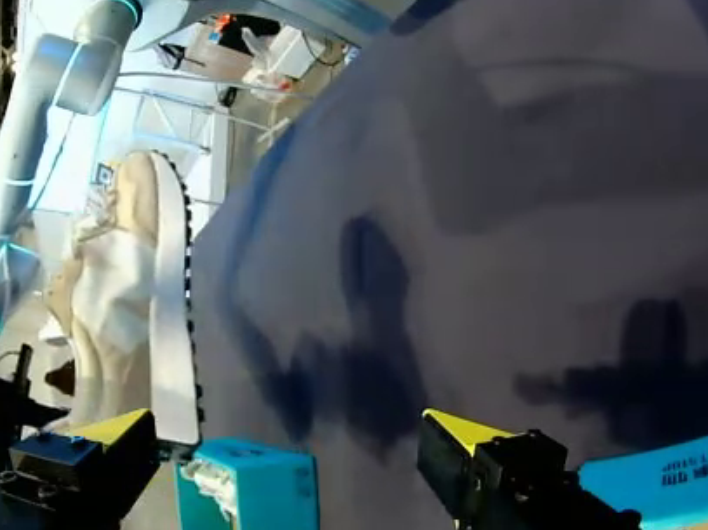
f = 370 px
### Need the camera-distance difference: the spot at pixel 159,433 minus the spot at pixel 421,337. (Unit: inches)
Close to -8.8 inches.

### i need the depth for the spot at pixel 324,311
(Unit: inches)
Estimated at 22.5 inches.

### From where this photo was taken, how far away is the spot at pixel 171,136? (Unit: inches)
Depth: 121.5 inches.

